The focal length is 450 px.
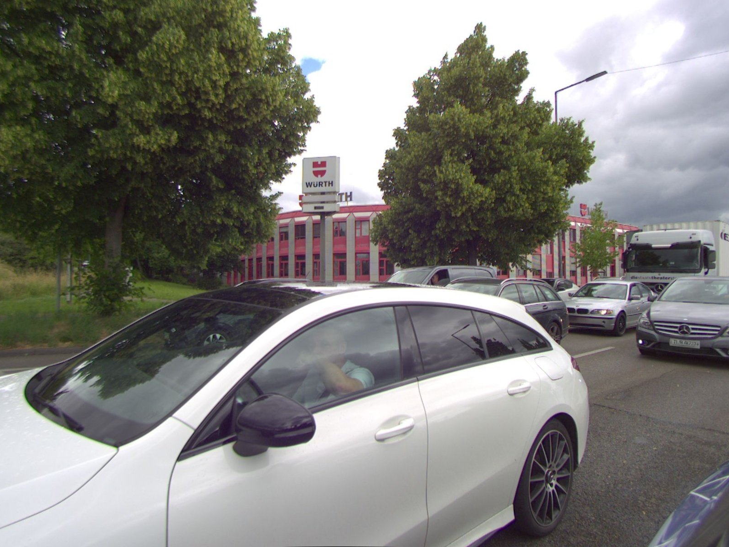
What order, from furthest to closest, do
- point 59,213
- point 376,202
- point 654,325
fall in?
point 376,202, point 59,213, point 654,325

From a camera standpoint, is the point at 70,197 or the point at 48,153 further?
the point at 70,197

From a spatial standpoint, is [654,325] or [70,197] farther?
[70,197]

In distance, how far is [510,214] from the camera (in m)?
18.3

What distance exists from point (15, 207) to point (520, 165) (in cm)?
1638

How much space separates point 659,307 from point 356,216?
32.5 meters

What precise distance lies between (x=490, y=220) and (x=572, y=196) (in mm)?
6972

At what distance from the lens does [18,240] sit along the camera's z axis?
444 inches

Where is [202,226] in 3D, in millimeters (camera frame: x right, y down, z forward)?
(-4761, -1318, 13040)

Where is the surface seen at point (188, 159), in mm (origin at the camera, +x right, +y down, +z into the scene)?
(-3590, -2240, 9040)

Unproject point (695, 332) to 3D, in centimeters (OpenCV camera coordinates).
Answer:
(565, 96, 805)

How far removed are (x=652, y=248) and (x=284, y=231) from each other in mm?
31772

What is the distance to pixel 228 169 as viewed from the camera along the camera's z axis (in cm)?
1168

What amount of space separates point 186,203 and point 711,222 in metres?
19.0

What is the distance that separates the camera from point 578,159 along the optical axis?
63.6 ft

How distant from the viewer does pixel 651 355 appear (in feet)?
28.6

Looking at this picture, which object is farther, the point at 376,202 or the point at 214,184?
the point at 376,202

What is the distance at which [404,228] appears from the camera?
1912cm

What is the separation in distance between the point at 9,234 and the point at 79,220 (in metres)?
1.62

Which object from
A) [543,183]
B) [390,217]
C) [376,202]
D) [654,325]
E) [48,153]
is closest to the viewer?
[654,325]

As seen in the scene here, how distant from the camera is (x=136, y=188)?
10986 millimetres

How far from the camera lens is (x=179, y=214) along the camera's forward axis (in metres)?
11.1

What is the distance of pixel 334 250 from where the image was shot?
40.8 meters
